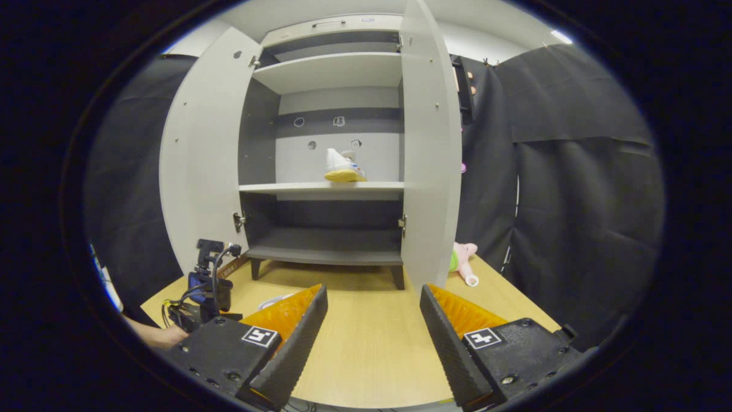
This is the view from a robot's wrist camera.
Comparing pixel (457,124) with the shoe at (343,168), the object at greater depth is the shoe at (343,168).
Pixel (433,318) and pixel (310,293) differ in depth, and the closer of them is pixel (433,318).
Of pixel (278,171) and pixel (478,219), the one in front from the camera's view is pixel (278,171).
The distance from the camera to pixel (340,100) comes out to 25.9 in.
distance from the shoe at (343,168) to pixel (478,219) is roughly 35.4 in
Seen from the camera, pixel (358,219) lies at a depth of 29.7 in.
